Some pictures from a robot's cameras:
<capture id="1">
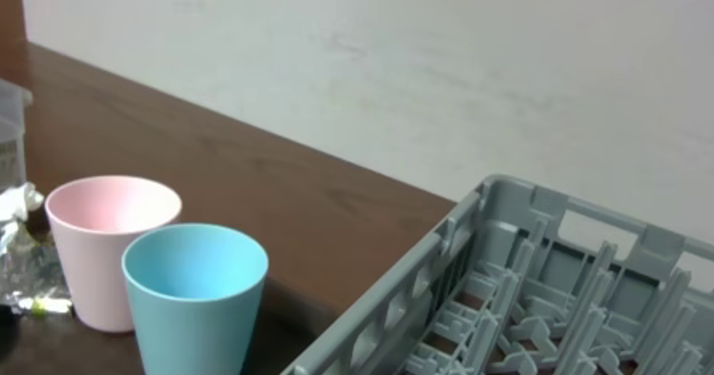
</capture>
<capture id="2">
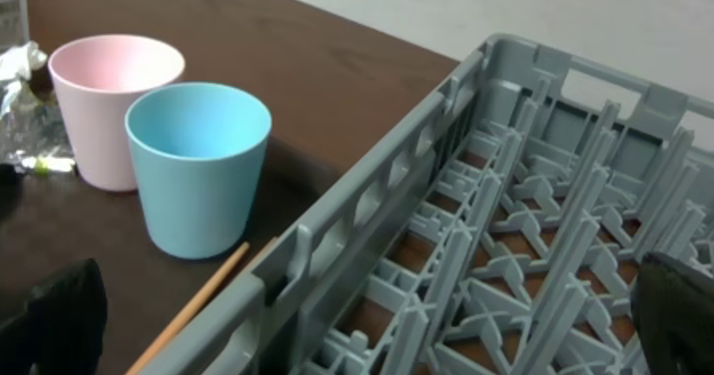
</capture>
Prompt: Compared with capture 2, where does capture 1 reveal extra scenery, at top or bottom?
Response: top

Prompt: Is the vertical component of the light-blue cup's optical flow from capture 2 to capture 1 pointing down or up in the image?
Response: down

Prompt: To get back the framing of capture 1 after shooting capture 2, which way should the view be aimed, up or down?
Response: up

